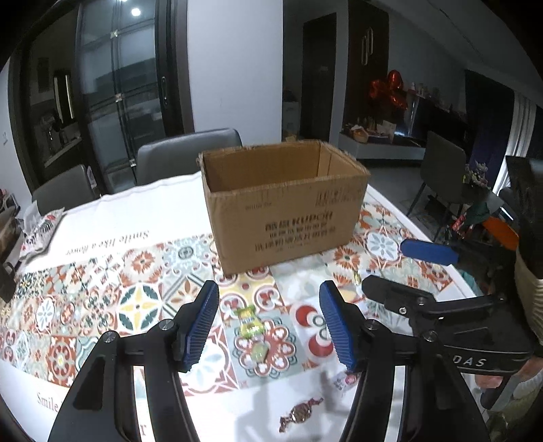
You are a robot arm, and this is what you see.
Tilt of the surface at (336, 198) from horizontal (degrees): 88°
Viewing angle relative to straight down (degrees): 51°
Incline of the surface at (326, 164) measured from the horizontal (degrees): 89°
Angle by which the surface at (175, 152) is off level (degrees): 60°
